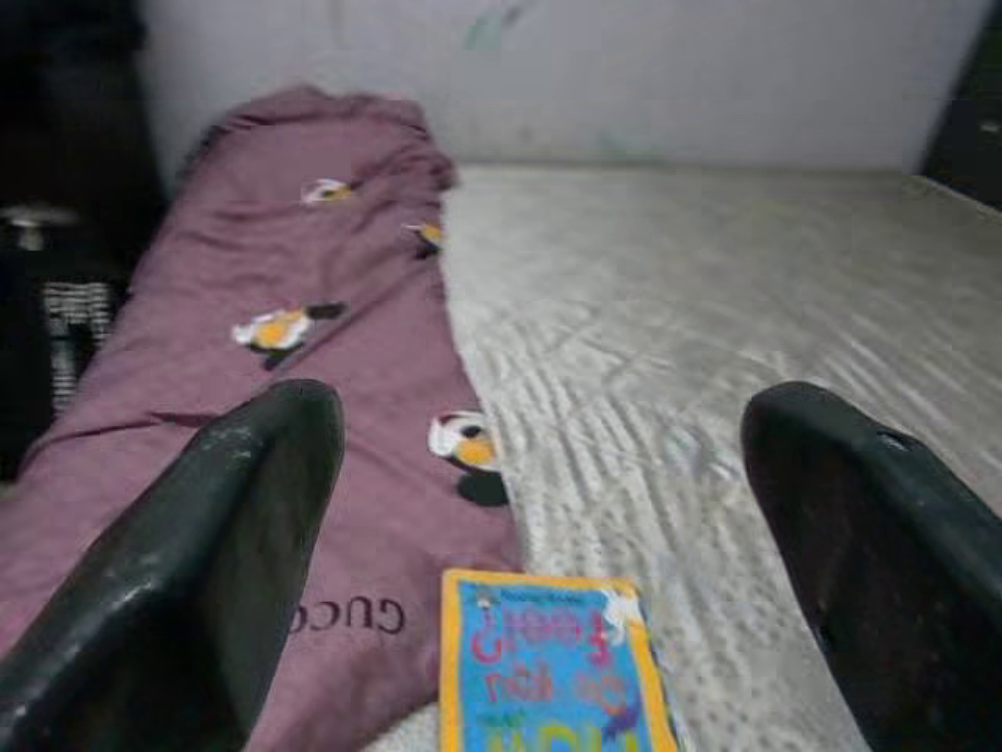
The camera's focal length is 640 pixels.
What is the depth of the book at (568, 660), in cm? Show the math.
Actual size ≈ 16.1 cm
Endpoints: (440, 660), (655, 660)
Size in the image = 655 - 440 = 215 px
Depth = focal length × actual size / size in the image = 640 × 16.1 / 215 = 47.9 cm
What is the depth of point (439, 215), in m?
1.121
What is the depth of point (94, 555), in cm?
6.2
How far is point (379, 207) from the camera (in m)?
1.063
